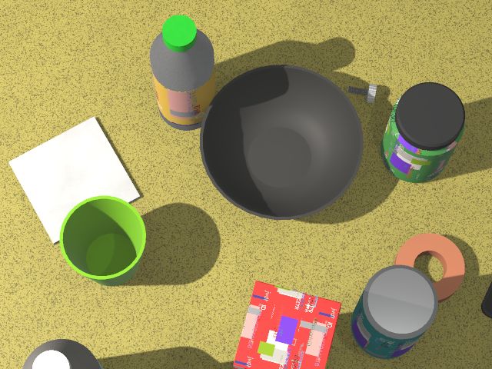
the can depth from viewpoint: 1071 mm
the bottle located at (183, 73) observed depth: 1114 mm
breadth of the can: 63 mm
